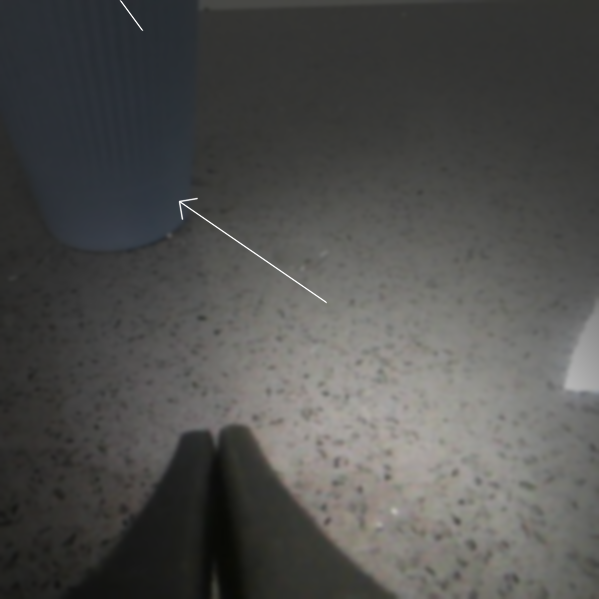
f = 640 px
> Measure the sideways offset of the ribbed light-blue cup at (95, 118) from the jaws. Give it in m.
0.037 left
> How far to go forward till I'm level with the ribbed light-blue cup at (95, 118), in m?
0.105
